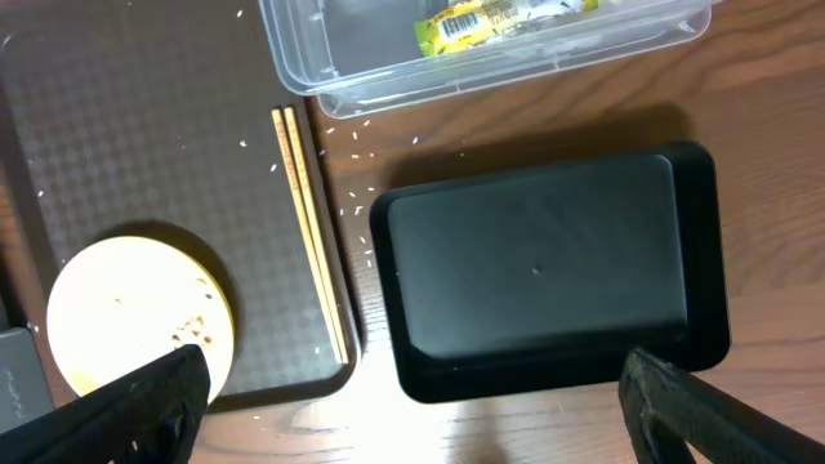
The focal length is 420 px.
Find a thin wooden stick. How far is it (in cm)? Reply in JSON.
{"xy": [276, 111], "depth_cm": 37.0}
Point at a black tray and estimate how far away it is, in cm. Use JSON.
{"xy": [551, 270], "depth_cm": 37.0}
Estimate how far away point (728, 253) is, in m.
0.36
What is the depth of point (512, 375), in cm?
37.9
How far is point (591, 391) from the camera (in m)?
0.38
